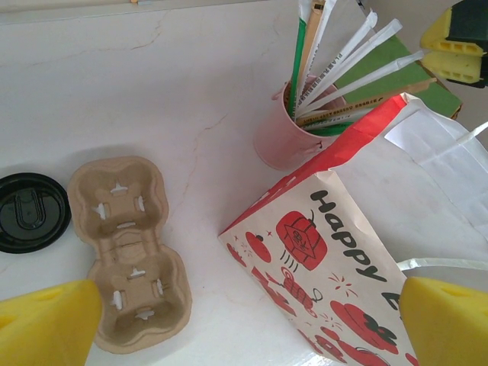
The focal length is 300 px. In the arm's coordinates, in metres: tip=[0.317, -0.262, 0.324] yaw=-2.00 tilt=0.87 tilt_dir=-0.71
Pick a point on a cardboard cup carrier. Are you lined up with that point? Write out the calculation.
Cardboard cup carrier: at (130, 252)
Going straight down, the gripper lands at: (174, 299)
Error right in the picture ≈ -0.052 m
Error up in the picture ≈ 0.049 m
Picture right, in the arm's axes = (cos(yaw), sin(yaw)) = (cos(-2.00), sin(-2.00)) = (-0.416, -0.909)
Picture up, in the arm's axes = (-sin(yaw), cos(yaw)) = (0.909, -0.416)
Move = error right * picture right + error up * picture up = -0.052 * (-0.416, -0.909) + 0.049 * (0.909, -0.416) = (0.066, 0.027) m
Target = tip + move = (0.317, -0.262) + (0.066, 0.027) = (0.383, -0.235) m
Length of the move = sqrt(0.066^2 + 0.027^2) = 0.071 m
Lined up (within 0.02 m)? 0.071 >= 0.02, so no
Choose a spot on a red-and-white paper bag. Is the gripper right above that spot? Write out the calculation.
Red-and-white paper bag: at (343, 252)
Going straight down, the gripper lands at: (174, 299)
Error right in the picture ≈ 0.089 m
Error up in the picture ≈ 0.026 m
Picture right, in the arm's axes = (cos(yaw), sin(yaw)) = (cos(-2.00), sin(-2.00)) = (-0.416, -0.909)
Picture up, in the arm's axes = (-sin(yaw), cos(yaw)) = (0.909, -0.416)
Move = error right * picture right + error up * picture up = 0.089 * (-0.416, -0.909) + 0.026 * (0.909, -0.416) = (-0.013, -0.092) m
Target = tip + move = (0.317, -0.262) + (-0.013, -0.092) = (0.304, -0.354) m
Length of the move = sqrt((-0.013)^2 + (-0.092)^2) = 0.093 m
Lined up (within 0.02 m)? 0.093 >= 0.02, so no
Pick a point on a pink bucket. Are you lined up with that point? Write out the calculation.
Pink bucket: at (282, 137)
Going straight down, the gripper lands at: (174, 299)
Error right in the picture ≈ 0.121 m
Error up in the picture ≈ 0.197 m
Picture right, in the arm's axes = (cos(yaw), sin(yaw)) = (cos(-2.00), sin(-2.00)) = (-0.416, -0.909)
Picture up, in the arm's axes = (-sin(yaw), cos(yaw)) = (0.909, -0.416)
Move = error right * picture right + error up * picture up = 0.121 * (-0.416, -0.909) + 0.197 * (0.909, -0.416) = (0.129, -0.192) m
Target = tip + move = (0.317, -0.262) + (0.129, -0.192) = (0.446, -0.454) m
Length of the move = sqrt(0.129^2 + (-0.192)^2) = 0.231 m
Lined up (within 0.02 m)? 0.231 >= 0.02, so no
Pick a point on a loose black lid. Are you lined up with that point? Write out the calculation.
Loose black lid: at (30, 212)
Going straight down, the gripper lands at: (174, 299)
Error right in the picture ≈ -0.169 m
Error up in the picture ≈ 0.095 m
Picture right, in the arm's axes = (cos(yaw), sin(yaw)) = (cos(-2.00), sin(-2.00)) = (-0.416, -0.909)
Picture up, in the arm's axes = (-sin(yaw), cos(yaw)) = (0.909, -0.416)
Move = error right * picture right + error up * picture up = -0.169 * (-0.416, -0.909) + 0.095 * (0.909, -0.416) = (0.157, 0.114) m
Target = tip + move = (0.317, -0.262) + (0.157, 0.114) = (0.474, -0.148) m
Length of the move = sqrt(0.157^2 + 0.114^2) = 0.194 m
Lined up (within 0.02 m)? 0.194 >= 0.02, so no
